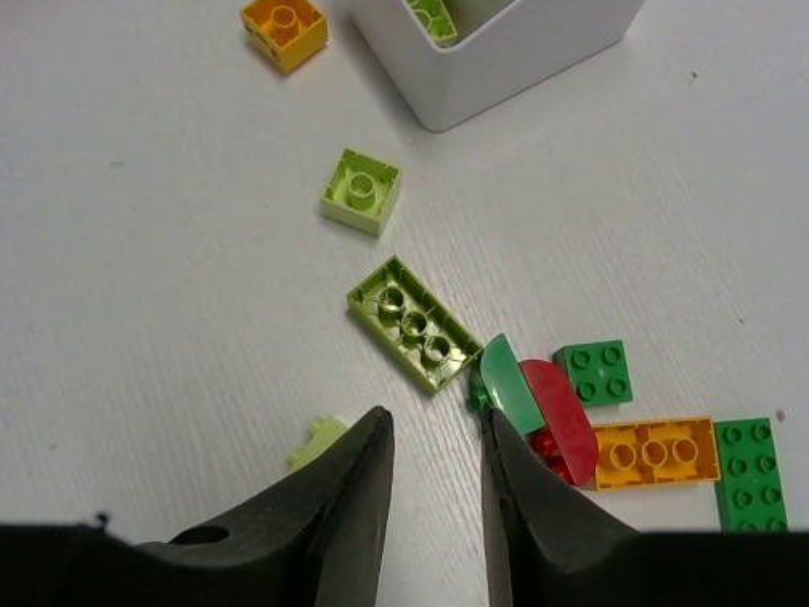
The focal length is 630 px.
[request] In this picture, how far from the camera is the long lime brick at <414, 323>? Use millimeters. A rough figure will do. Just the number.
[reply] 317
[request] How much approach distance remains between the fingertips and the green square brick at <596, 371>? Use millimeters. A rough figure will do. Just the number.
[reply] 110
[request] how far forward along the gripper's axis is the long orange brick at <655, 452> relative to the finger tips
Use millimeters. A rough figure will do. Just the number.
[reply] 78
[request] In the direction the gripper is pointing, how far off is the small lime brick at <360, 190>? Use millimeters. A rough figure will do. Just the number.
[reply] 191
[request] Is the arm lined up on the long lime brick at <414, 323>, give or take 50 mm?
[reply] no
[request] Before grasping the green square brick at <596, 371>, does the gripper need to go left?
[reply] no
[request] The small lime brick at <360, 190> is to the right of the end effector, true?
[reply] no
